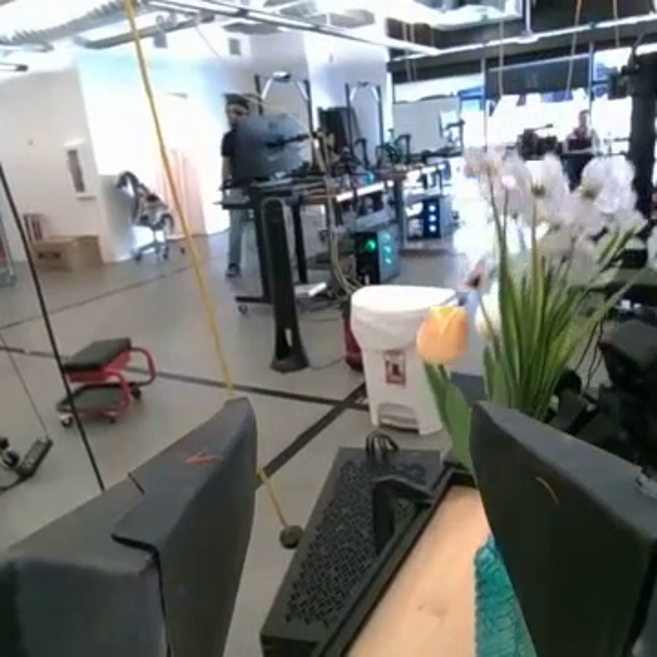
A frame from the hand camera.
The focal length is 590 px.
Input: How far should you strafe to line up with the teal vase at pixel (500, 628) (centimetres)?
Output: About 13.6 centimetres right.
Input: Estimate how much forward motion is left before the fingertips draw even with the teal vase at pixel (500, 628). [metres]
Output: Close to 0.266 metres.
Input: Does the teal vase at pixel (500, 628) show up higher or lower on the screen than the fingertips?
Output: The teal vase at pixel (500, 628) is lower in the photo.
